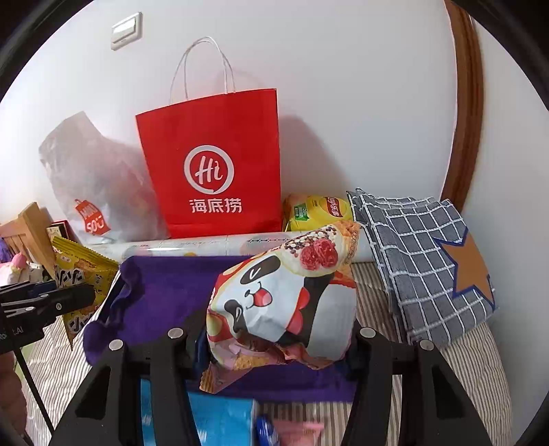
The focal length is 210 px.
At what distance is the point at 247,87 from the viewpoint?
0.327 metres

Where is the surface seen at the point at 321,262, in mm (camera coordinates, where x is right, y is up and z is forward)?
(18, -9, 73)

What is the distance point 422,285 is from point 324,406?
0.220 metres

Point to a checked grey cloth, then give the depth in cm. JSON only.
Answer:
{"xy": [422, 261], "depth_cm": 28.9}

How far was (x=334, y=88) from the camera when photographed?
0.321m

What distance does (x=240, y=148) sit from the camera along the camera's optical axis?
0.283 meters

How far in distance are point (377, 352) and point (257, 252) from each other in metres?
0.276

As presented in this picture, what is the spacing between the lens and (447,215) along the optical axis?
1.071ft

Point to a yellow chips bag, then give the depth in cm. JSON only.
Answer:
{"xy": [315, 209], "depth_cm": 40.0}

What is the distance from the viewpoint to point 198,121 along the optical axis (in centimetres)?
25.7

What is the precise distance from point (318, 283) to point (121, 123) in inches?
21.36

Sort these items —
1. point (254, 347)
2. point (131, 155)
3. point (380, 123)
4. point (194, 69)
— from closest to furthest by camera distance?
point (254, 347) < point (194, 69) < point (380, 123) < point (131, 155)

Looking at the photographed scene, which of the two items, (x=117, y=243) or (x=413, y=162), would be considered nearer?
(x=117, y=243)

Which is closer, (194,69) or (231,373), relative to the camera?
(231,373)

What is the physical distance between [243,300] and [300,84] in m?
0.409

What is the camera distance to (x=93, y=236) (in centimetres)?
35.0

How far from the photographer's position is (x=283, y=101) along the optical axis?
346 mm

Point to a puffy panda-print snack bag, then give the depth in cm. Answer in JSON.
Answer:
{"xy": [284, 302], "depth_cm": 6.8}

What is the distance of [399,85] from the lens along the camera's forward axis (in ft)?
0.963

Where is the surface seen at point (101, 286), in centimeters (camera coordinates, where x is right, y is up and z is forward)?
(-14.2, -4.0, 13.0)
